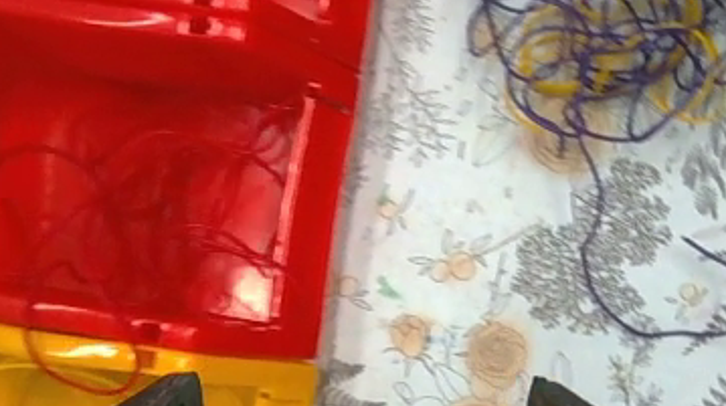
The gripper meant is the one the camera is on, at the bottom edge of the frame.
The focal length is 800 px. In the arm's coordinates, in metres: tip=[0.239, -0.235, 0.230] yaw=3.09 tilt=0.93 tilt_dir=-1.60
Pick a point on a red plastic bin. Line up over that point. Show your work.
Red plastic bin: pixel (83, 168)
Where the gripper would land: (382, 366)
Gap right in the picture ~ -0.136 m
Gap up in the picture ~ 0.088 m
Picture right, in the arm's axes = (cos(yaw), sin(yaw)) = (cos(3.09), sin(3.09)) = (-0.999, 0.052)
Picture up, in the arm's axes = (-sin(yaw), cos(yaw)) = (-0.052, -0.999)
Move = gap right * picture right + gap up * picture up = -0.136 * (-0.999, 0.052) + 0.088 * (-0.052, -0.999) = (0.131, -0.095) m
New position = tip + move = (0.239, -0.235) + (0.131, -0.095) = (0.370, -0.330) m
Length of the move = sqrt(0.131**2 + (-0.095)**2) = 0.162 m
Already lined up (within 0.02 m)? 0.162 >= 0.02, so no
